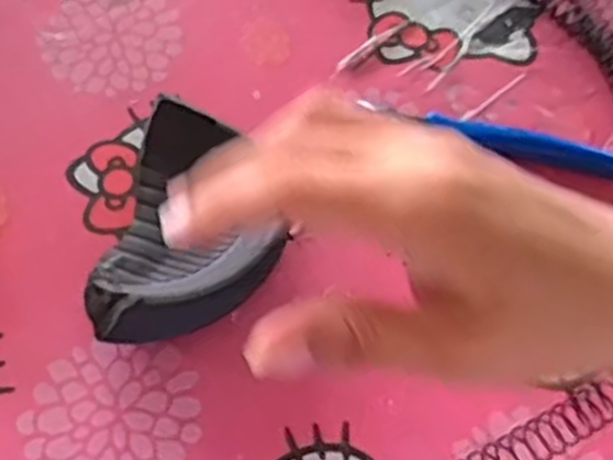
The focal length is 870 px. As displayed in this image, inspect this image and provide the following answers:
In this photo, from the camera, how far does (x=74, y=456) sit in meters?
0.316

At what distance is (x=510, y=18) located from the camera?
443 mm

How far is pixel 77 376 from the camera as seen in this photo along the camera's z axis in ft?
1.073

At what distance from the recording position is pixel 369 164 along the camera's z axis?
0.803 ft

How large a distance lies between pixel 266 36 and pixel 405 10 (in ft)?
0.244

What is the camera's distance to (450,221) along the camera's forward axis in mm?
235

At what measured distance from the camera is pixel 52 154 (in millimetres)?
363

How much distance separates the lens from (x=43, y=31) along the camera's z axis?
0.389 m

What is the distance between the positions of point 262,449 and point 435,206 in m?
0.140

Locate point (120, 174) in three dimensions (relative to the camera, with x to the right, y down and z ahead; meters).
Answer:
(-0.080, -0.024, 0.366)

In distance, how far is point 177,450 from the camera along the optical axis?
1.065ft

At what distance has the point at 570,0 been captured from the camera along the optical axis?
0.444 meters

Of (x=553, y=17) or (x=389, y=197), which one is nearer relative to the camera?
(x=389, y=197)

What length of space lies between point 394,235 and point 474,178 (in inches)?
1.01

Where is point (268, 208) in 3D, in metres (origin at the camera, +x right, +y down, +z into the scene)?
(-0.011, -0.006, 0.243)

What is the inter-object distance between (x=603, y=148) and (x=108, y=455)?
25.8 cm

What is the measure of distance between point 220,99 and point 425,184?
17.9cm

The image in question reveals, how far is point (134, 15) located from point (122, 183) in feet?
0.302

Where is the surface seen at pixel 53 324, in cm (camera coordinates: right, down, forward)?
(-9.9, 3.7, 33.3)
